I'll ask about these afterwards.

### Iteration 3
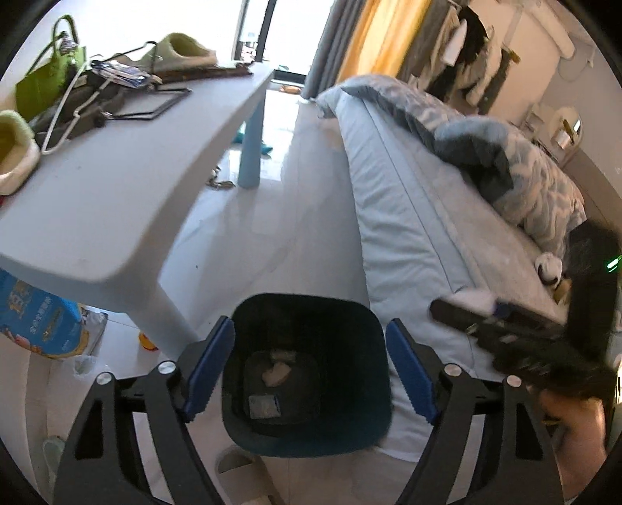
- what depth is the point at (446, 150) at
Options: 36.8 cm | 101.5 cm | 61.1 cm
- 36.8 cm
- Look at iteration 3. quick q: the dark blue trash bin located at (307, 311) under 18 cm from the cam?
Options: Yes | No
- No

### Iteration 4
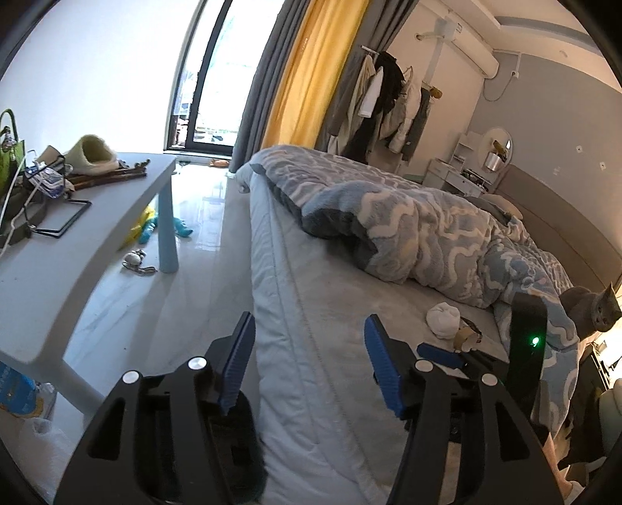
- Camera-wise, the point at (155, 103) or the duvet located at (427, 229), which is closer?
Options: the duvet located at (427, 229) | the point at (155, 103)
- the duvet located at (427, 229)
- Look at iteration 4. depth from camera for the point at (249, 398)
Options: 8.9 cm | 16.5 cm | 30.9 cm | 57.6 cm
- 57.6 cm
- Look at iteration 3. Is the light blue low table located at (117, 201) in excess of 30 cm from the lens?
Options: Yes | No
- No
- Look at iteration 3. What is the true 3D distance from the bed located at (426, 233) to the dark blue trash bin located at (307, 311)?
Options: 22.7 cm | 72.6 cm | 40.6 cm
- 22.7 cm
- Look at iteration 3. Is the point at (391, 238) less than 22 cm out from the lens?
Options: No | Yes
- No
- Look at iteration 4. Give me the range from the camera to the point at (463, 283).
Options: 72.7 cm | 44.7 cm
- 44.7 cm
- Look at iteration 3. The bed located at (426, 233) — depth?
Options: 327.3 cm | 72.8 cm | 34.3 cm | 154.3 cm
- 34.3 cm
